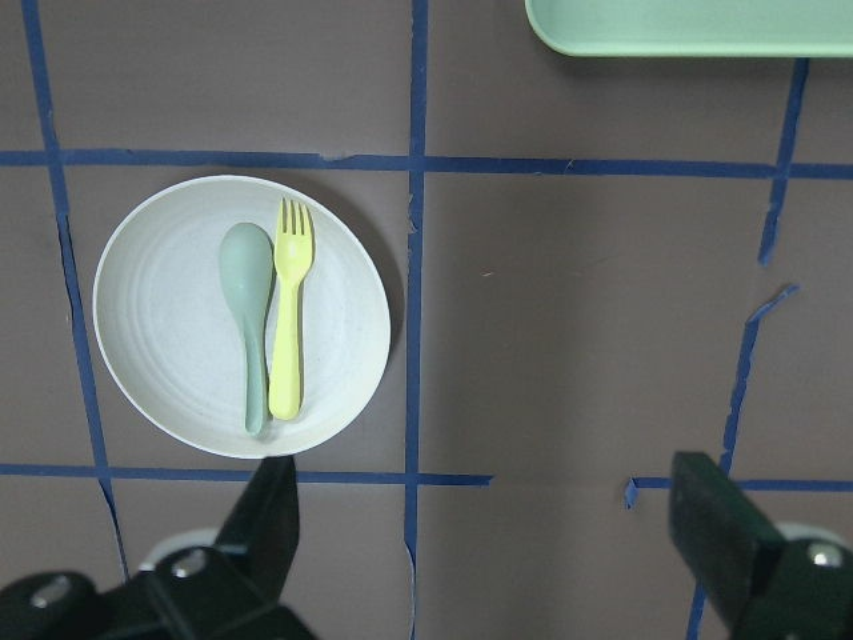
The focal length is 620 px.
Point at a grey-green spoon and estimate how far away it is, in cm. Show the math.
Location: (244, 250)
Edge pixels: (245, 223), (245, 428)
Size in pixels = 428 − 223 = 205 px
Real size ≈ 14.8 cm
Distance from the camera = focal length × real size / size in pixels = 620 × 14.8 / 205 = 44.8 cm
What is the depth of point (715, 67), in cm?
38.9
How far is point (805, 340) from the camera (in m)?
0.443
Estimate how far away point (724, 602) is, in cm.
11.7
